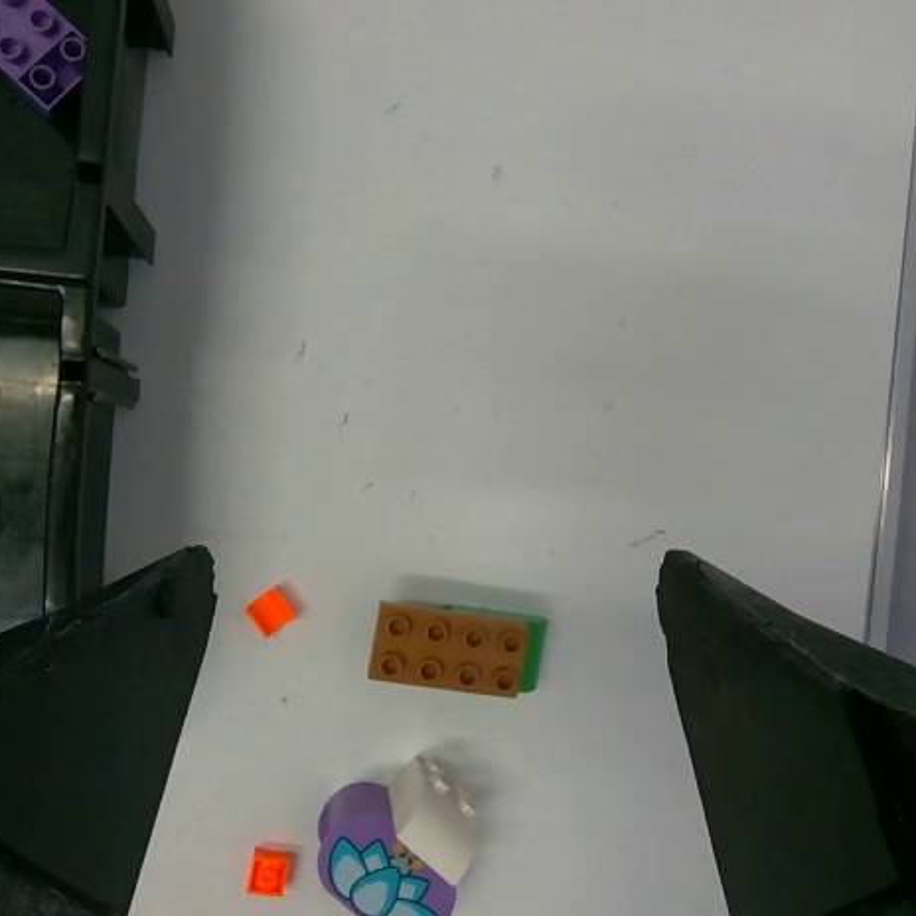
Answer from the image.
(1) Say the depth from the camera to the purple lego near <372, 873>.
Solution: 31.3 centimetres
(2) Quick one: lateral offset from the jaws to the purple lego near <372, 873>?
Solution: left by 3.0 centimetres
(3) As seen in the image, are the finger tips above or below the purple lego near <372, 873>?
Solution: above
